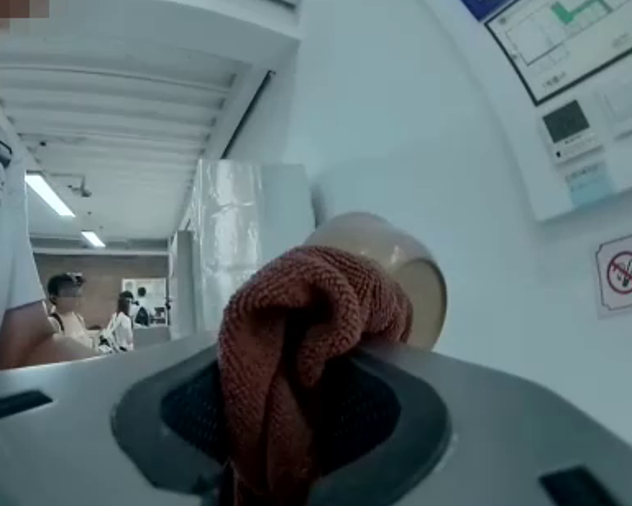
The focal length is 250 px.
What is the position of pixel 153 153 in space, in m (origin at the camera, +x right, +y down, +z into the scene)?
(-1.594, -0.938, 1.994)

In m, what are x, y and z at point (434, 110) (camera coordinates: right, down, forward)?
(0.289, -0.321, 0.506)

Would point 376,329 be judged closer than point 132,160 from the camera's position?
Yes

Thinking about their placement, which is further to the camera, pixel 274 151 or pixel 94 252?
pixel 94 252

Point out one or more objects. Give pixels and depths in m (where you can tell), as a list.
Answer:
- bowl (406, 263)
- cloth (297, 350): 0.088 m

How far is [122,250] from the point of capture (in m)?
4.708

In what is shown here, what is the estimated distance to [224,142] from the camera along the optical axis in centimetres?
176.6

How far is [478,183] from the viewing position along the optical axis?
45.7 cm

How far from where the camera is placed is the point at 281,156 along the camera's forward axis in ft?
3.643

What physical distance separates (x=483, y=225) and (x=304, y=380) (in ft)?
1.686

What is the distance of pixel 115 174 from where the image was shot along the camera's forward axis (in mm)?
2205

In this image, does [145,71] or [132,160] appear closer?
[145,71]

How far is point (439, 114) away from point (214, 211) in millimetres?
623

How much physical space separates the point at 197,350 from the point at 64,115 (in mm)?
2395

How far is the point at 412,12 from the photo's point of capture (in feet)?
1.553

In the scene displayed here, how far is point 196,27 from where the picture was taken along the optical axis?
27.98 inches

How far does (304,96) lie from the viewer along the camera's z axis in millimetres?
922

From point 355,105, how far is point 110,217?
14.929 feet
